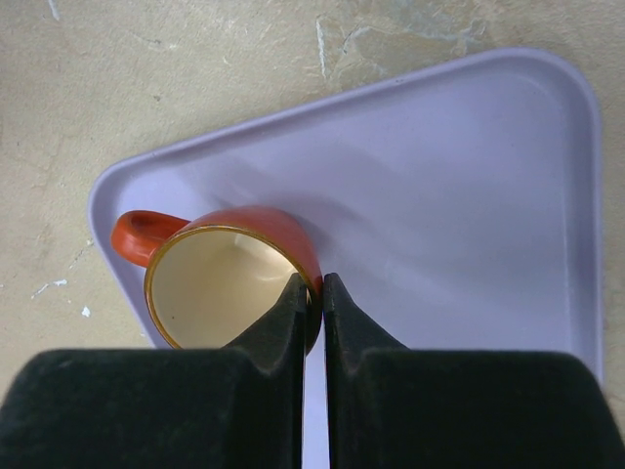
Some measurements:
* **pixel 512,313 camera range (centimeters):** 18.4
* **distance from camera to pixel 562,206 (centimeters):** 16.0
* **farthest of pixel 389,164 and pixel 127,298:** pixel 127,298
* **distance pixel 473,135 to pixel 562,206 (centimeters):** 5.0
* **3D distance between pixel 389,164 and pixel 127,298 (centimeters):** 14.9
